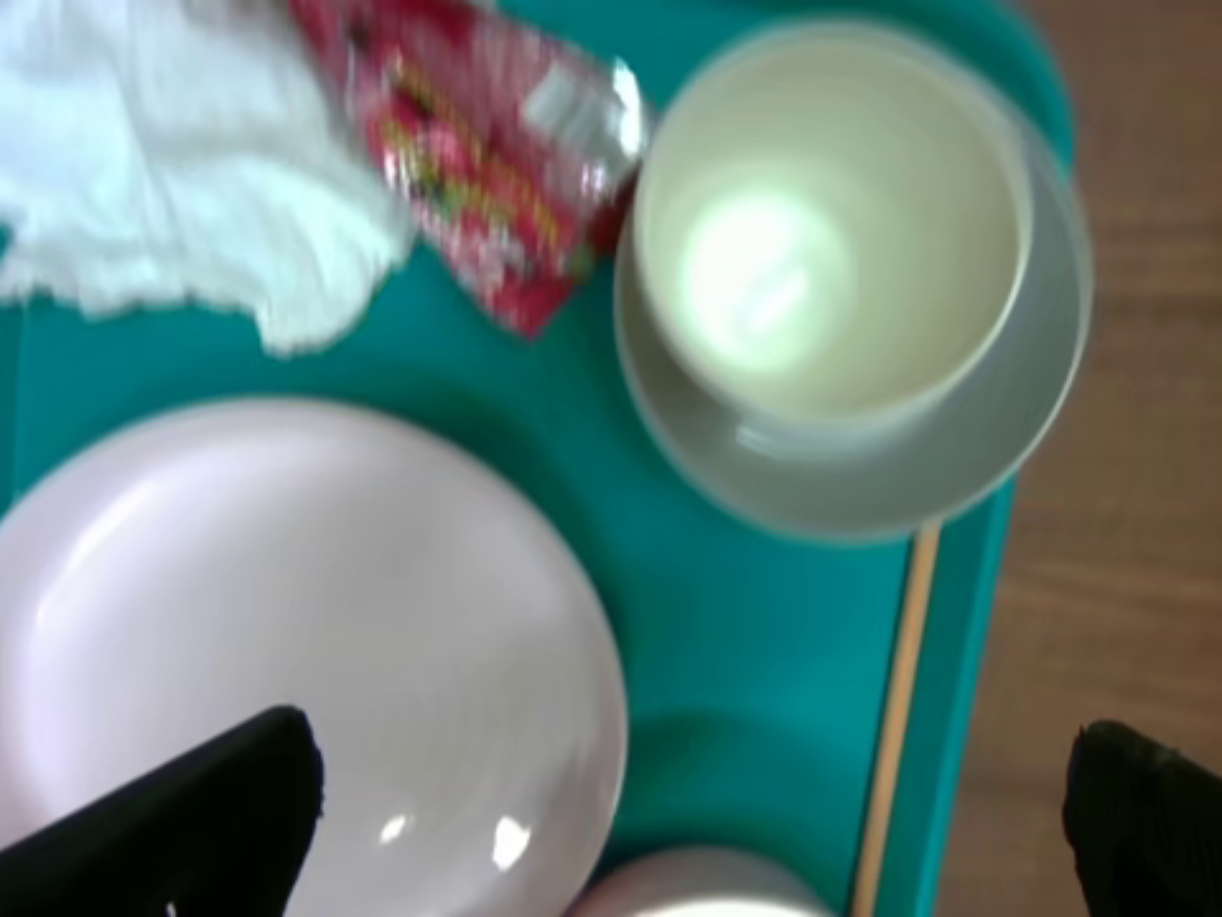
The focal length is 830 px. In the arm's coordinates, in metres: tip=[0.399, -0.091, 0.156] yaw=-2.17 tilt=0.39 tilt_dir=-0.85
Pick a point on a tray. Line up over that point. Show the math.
Tray: pixel (754, 615)
Spot straight below the gripper: (641, 530)
Gap right in the image ~ 0.035 m
Gap up in the image ~ -0.027 m
Image right, in the arm's axes = (cos(yaw), sin(yaw)) = (cos(-2.17), sin(-2.17)) = (-0.564, -0.826)
Image up, in the arm's axes = (-sin(yaw), cos(yaw)) = (0.826, -0.564)
Move = gap right * image right + gap up * image up = 0.035 * (-0.564, -0.826) + (-0.027) * (0.826, -0.564) = (-0.042, -0.014) m
Goal = tip + move = (0.399, -0.091) + (-0.042, -0.014) = (0.357, -0.105) m
Length of the move = sqrt((-0.042)**2 + (-0.014)**2) = 0.044 m
Lined up to begin with (within 0.02 m)? 0.044 >= 0.02, so no
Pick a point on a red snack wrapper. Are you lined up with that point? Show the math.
Red snack wrapper: pixel (500, 118)
Spot straight below the gripper: (641, 530)
Gap right in the image ~ -0.037 m
Gap up in the image ~ 0.111 m
Image right, in the arm's axes = (cos(yaw), sin(yaw)) = (cos(-2.17), sin(-2.17)) = (-0.564, -0.826)
Image up, in the arm's axes = (-sin(yaw), cos(yaw)) = (0.826, -0.564)
Move = gap right * image right + gap up * image up = -0.037 * (-0.564, -0.826) + 0.111 * (0.826, -0.564) = (0.113, -0.032) m
Goal = tip + move = (0.399, -0.091) + (0.113, -0.032) = (0.512, -0.123) m
Length of the move = sqrt(0.113**2 + (-0.032)**2) = 0.117 m
Lined up (within 0.02 m)? 0.117 >= 0.02, so no
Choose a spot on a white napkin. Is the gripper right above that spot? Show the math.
White napkin: pixel (120, 123)
Spot straight below the gripper: (641, 530)
Gap right in the image ~ -0.137 m
Gap up in the image ~ 0.111 m
Image right, in the arm's axes = (cos(yaw), sin(yaw)) = (cos(-2.17), sin(-2.17)) = (-0.564, -0.826)
Image up, in the arm's axes = (-sin(yaw), cos(yaw)) = (0.826, -0.564)
Move = gap right * image right + gap up * image up = -0.137 * (-0.564, -0.826) + 0.111 * (0.826, -0.564) = (0.169, 0.051) m
Goal = tip + move = (0.399, -0.091) + (0.169, 0.051) = (0.568, -0.040) m
Length of the move = sqrt(0.169**2 + 0.051**2) = 0.177 m
Lined up (within 0.02 m)? 0.177 >= 0.02, so no
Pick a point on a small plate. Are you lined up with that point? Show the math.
Small plate: pixel (273, 556)
Spot straight below the gripper: (641, 530)
Gap right in the image ~ -0.106 m
Gap up in the image ~ -0.006 m
Image right, in the arm's axes = (cos(yaw), sin(yaw)) = (cos(-2.17), sin(-2.17)) = (-0.564, -0.826)
Image up, in the arm's axes = (-sin(yaw), cos(yaw)) = (0.826, -0.564)
Move = gap right * image right + gap up * image up = -0.106 * (-0.564, -0.826) + (-0.006) * (0.826, -0.564) = (0.055, 0.091) m
Goal = tip + move = (0.399, -0.091) + (0.055, 0.091) = (0.454, 0.000) m
Length of the move = sqrt(0.055**2 + 0.091**2) = 0.106 m
Lined up (within 0.02 m)? 0.106 >= 0.02, so no
